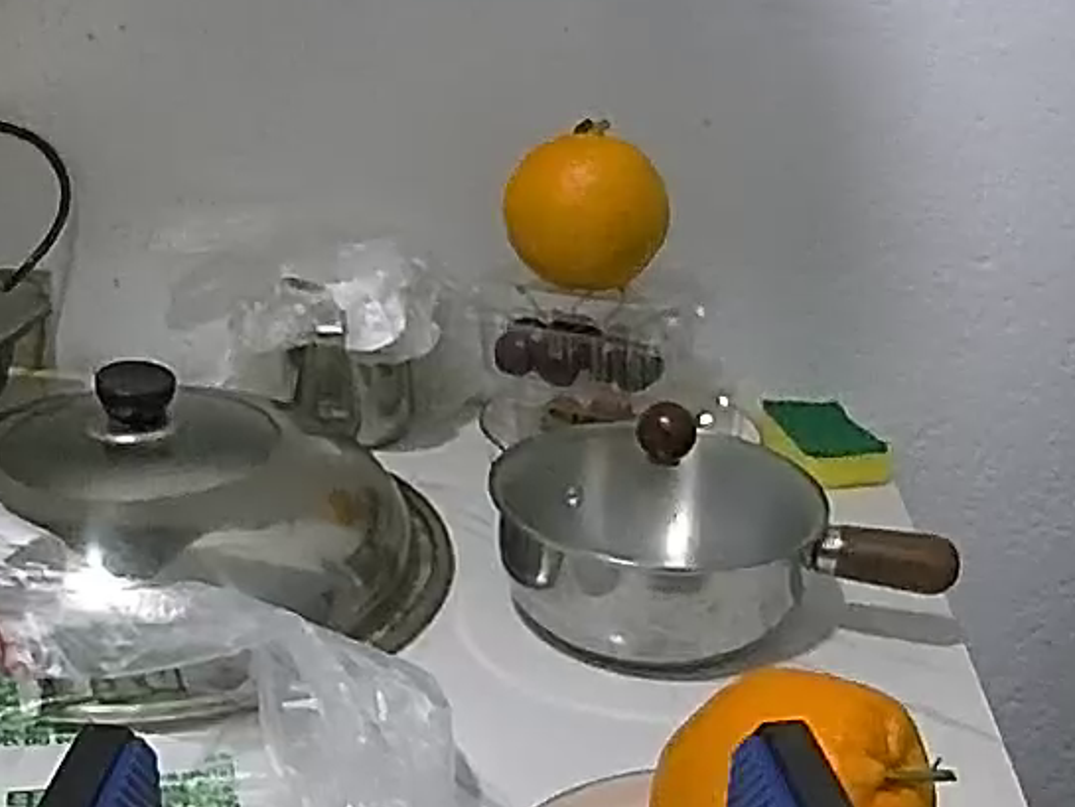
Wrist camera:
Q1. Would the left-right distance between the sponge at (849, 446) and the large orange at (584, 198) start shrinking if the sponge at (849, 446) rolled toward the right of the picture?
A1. no

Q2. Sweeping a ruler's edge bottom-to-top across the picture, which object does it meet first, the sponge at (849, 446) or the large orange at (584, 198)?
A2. the sponge

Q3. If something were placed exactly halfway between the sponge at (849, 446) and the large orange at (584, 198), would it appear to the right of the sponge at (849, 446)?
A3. no

